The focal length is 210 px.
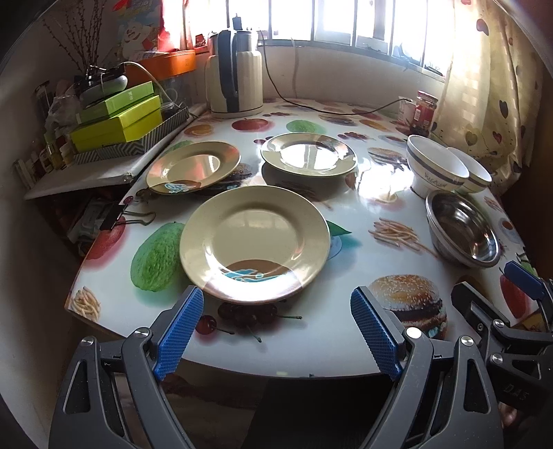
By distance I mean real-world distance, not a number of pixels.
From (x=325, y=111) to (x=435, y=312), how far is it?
0.577 m

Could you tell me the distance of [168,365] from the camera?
0.206ft

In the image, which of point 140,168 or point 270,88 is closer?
point 140,168

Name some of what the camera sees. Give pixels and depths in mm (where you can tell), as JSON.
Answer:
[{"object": "large white bowl", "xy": [433, 168], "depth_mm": 208}, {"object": "steel bowl", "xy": [461, 228]}, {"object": "kettle", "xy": [235, 71]}, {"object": "small white bowl", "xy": [474, 175]}]

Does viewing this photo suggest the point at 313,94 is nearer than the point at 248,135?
No

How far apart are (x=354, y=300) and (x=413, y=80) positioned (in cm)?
85.3

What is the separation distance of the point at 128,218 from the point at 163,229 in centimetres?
7.4

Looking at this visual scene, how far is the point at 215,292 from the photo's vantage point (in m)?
0.163

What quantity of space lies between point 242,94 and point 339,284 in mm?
480

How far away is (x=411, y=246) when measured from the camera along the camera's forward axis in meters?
0.210

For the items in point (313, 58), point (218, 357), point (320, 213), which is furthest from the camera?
point (313, 58)

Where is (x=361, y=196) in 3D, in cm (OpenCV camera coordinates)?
(11.6, -4.8, 26.7)

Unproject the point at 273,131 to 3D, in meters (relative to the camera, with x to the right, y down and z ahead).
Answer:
(-0.004, -0.209, 0.406)

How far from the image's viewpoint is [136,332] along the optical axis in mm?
66

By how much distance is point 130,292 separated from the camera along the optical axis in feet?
0.565

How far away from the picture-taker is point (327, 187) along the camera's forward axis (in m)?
0.277

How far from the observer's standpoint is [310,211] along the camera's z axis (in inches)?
8.97

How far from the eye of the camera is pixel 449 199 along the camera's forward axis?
21.7 centimetres
